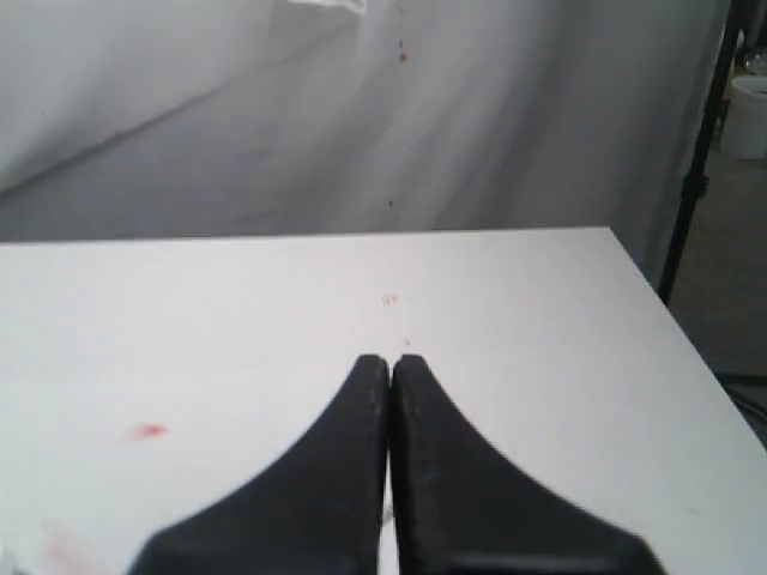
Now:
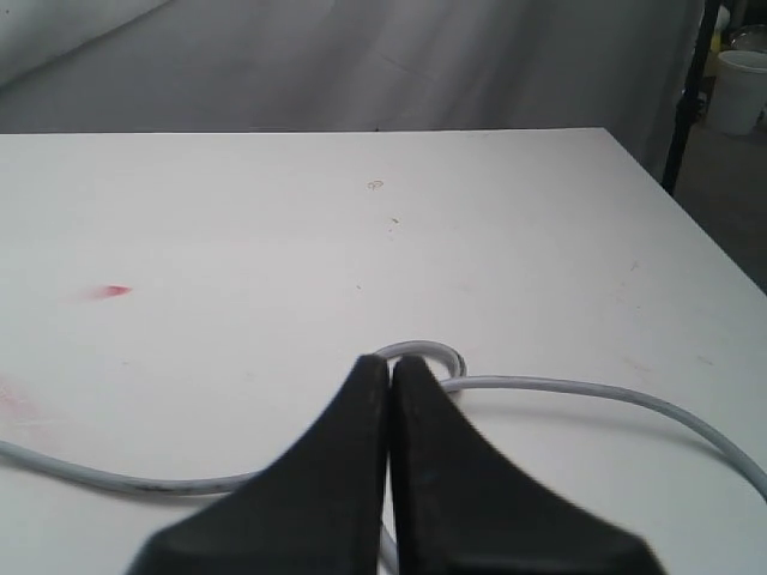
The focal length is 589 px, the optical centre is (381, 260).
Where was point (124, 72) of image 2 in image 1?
[152, 160]
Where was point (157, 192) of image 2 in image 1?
[189, 314]
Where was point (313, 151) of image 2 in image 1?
[331, 260]
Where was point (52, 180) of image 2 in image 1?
[93, 302]
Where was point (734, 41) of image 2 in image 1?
[748, 63]
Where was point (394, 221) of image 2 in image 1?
[408, 344]
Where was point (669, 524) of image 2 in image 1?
out of view
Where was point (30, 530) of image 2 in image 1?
out of view
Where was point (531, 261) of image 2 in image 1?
[536, 393]
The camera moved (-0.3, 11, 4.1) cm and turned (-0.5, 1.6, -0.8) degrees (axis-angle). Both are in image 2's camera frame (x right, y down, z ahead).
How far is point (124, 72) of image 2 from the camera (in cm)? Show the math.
In image 1: (152, 160)
Lens distortion: small
With the camera's turn undone = (152, 160) rotated by (0.5, -1.6, 0.8) degrees = (134, 150)
Parallax in y = 150 - 72 = 78 px
Pixels from centre = 150 - 260 = -110 px
Depth = (focal length · move down - pixels from centre · move ahead) / parallax = (589 · 11 - (-110) · 4.1) / 78 = (6479 - (-451)) / 78 = 6930 / 78 = 88.8 cm
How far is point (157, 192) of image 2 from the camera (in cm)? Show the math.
In image 1: (189, 314)
Lens distortion: small
With the camera's turn undone = (189, 314) rotated by (0.5, -1.6, 0.8) degrees = (170, 306)
Parallax in y = 306 - 192 = 114 px
Pixels from centre = 306 - 260 = 46 px
Depth = (focal length · move down - pixels from centre · move ahead) / parallax = (589 · 11 - 46 · 4.1) / 114 = (6479 - 188.6) / 114 = 6290.4 / 114 = 55.2 cm
